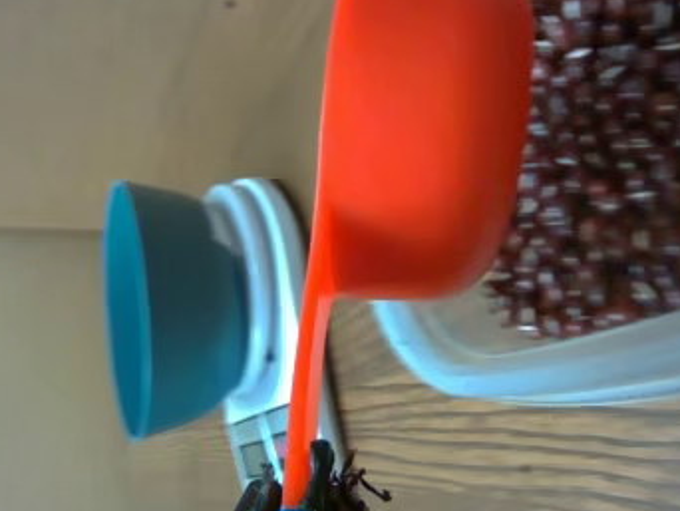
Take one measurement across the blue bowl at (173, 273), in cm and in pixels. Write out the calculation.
Actual size ≈ 13.9 cm
Opposite edges: (163, 191), (187, 422)
Size in pixels = sqrt((187 - 163)^2 + (422 - 191)^2) = 232 px
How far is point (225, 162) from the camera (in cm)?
54.9
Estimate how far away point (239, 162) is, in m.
0.516
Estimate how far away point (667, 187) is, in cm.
14.7
